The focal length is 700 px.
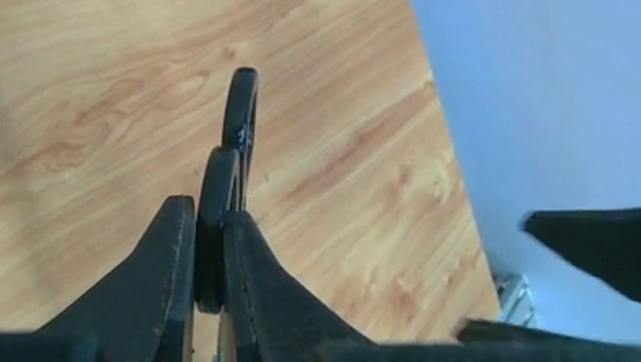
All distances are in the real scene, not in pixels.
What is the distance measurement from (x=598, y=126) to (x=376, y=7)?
24.7cm

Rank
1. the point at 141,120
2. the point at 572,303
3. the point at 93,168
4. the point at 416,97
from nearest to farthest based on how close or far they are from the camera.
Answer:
the point at 93,168, the point at 141,120, the point at 416,97, the point at 572,303

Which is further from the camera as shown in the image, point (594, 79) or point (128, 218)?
point (594, 79)

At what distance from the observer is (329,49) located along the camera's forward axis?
55.4 centimetres

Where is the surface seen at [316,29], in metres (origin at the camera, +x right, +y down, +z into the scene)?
(-0.005, -0.118, 0.542)

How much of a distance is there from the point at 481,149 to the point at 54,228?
0.525m

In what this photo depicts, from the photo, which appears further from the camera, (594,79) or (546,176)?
(546,176)

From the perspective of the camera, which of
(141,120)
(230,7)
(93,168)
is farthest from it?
(230,7)

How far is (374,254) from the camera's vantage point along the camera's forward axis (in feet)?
1.924

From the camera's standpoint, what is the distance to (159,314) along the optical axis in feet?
0.279

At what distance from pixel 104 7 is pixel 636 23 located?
0.471 m

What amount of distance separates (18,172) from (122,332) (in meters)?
0.283

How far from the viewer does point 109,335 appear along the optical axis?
7.6cm

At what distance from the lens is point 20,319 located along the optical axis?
12.89 inches

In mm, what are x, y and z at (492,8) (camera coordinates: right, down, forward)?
(162, -166, 692)

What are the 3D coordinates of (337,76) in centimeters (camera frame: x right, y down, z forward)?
(1.2, -8.3, 56.0)

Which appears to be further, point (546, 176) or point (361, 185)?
point (546, 176)

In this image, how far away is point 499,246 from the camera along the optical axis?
0.815 meters

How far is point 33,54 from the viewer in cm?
34.0

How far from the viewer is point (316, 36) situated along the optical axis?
0.541 meters

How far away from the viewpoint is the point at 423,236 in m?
0.654

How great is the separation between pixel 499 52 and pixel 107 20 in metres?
0.442

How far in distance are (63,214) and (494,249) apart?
0.573 meters
